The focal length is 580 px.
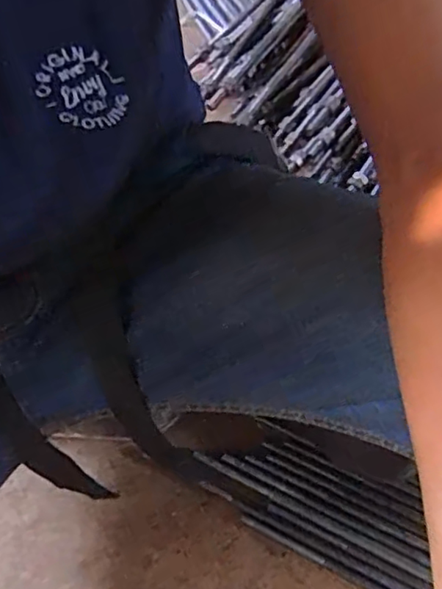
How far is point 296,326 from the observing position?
1.233 ft

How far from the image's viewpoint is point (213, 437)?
0.671m

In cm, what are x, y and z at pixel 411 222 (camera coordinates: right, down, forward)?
(9.3, -3.5, 26.8)

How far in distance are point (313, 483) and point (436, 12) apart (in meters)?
0.518

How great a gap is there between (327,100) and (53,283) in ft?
1.701

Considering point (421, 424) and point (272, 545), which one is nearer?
point (421, 424)

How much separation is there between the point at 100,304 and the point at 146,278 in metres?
0.035

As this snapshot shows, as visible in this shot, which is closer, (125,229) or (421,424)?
(421,424)

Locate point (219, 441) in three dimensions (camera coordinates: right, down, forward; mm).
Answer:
(2, 171, 668)

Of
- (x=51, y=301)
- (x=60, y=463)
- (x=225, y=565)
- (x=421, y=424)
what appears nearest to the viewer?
(x=421, y=424)

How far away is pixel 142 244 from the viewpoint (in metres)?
0.403

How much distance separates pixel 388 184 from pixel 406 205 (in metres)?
0.019

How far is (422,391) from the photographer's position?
9.69 inches

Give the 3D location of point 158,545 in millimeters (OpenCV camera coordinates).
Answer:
(-64, 274, 634)

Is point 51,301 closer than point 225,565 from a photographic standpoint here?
Yes

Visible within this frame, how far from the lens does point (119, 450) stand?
0.675 metres

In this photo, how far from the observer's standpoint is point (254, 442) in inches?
26.24

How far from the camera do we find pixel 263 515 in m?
0.630

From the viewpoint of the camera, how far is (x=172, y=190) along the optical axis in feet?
1.355

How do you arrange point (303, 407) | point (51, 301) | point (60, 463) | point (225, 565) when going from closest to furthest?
point (303, 407) < point (51, 301) < point (60, 463) < point (225, 565)

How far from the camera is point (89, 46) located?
24.8cm

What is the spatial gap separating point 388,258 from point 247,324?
129 millimetres

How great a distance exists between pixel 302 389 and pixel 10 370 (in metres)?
0.190
